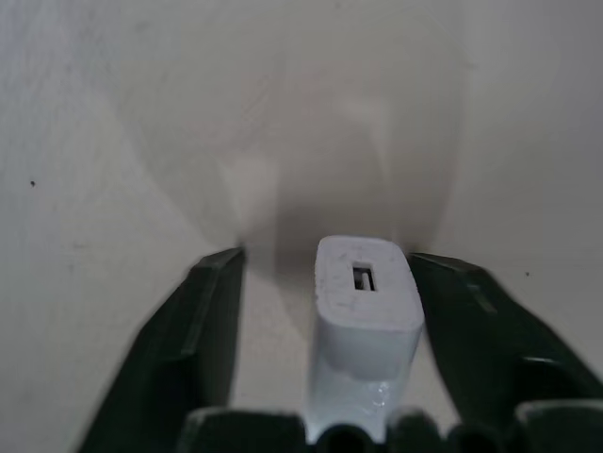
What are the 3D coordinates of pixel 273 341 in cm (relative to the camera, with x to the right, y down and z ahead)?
(-0.8, 3.8, 12.3)

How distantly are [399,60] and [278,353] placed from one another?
9.5 cm

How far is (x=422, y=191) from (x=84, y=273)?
0.103 metres

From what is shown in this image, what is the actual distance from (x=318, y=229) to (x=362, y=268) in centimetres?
2.0

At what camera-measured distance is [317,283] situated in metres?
0.085

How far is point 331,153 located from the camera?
9.5cm

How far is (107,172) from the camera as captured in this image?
0.098 m

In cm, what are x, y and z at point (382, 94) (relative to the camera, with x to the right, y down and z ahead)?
(2.0, -3.1, 8.8)

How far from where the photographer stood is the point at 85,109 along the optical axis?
9.1cm

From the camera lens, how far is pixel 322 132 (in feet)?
0.303

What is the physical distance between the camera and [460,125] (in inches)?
3.57

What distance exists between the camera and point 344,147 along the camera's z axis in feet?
0.308

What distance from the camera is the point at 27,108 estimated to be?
91 mm

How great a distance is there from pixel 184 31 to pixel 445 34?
0.058 m

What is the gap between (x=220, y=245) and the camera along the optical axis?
10.7 cm

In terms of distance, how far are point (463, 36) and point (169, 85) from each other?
0.069 m

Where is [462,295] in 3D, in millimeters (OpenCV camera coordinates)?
(35, 15, 78)
